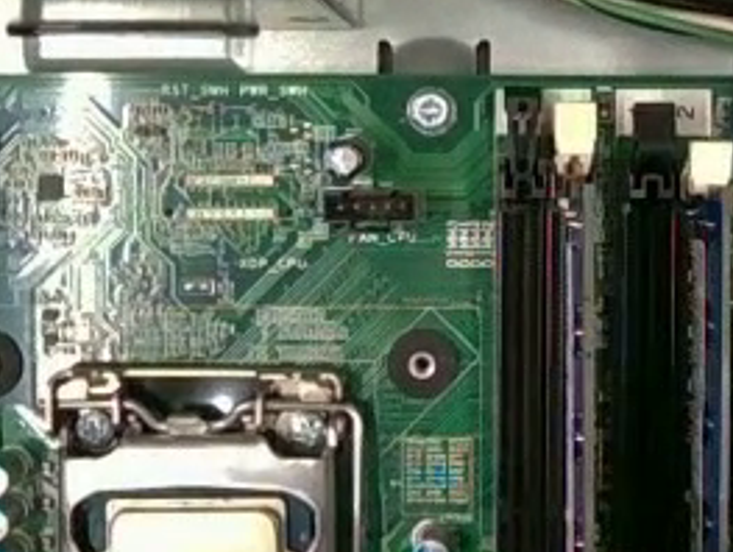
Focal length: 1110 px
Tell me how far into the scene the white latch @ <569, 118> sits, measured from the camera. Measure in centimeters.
Approximately 16.8cm.
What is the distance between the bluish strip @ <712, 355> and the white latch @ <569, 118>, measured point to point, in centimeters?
My estimate is 4.2cm.
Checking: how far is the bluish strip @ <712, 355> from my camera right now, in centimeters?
It's about 16.2cm away.
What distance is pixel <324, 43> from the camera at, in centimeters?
I'd say 19.7cm.
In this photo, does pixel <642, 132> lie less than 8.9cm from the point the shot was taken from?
No
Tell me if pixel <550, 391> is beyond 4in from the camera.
Yes
